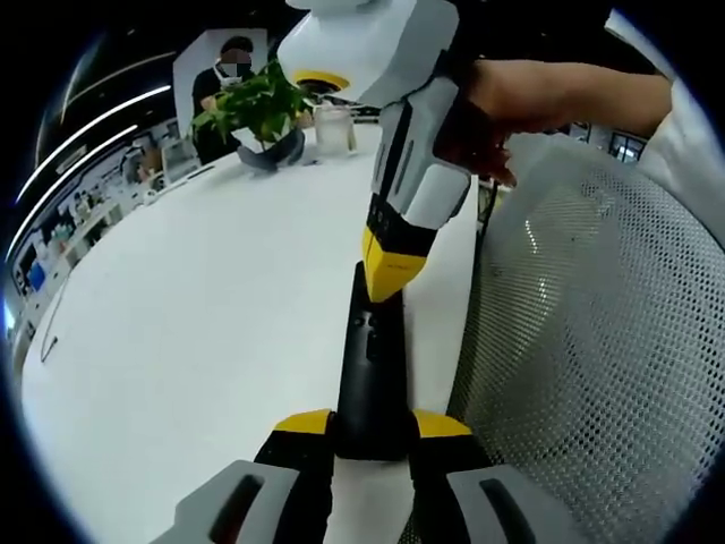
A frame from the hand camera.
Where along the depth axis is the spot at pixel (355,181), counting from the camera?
Around 39.6 cm.
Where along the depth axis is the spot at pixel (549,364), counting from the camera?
Around 10.8 cm.
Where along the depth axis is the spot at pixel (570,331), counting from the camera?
Around 10.3 cm.
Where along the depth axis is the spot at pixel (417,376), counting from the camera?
Around 14.6 cm.
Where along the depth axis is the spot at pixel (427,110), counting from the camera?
Around 7.3 cm.
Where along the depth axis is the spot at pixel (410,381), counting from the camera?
Around 14.4 cm.
